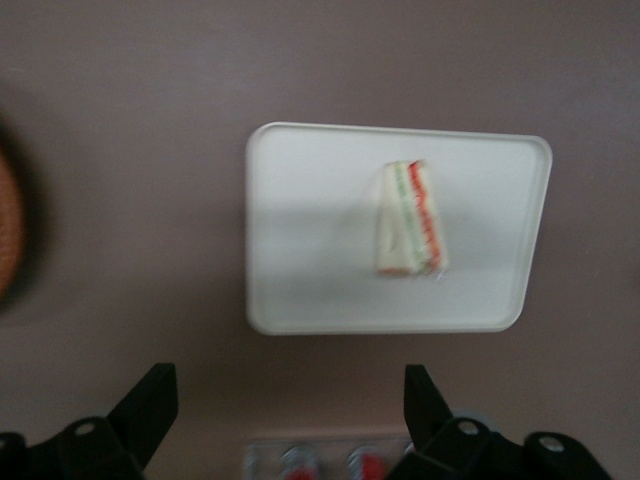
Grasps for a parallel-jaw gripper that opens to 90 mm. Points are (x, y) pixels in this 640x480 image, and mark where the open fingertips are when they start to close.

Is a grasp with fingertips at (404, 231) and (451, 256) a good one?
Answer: Yes

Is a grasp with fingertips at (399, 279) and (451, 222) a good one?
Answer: Yes

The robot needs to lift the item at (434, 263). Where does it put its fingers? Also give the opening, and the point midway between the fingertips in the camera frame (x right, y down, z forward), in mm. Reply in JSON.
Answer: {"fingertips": [[402, 279], [441, 217]], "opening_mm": 84, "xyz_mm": [115, 4, 450]}

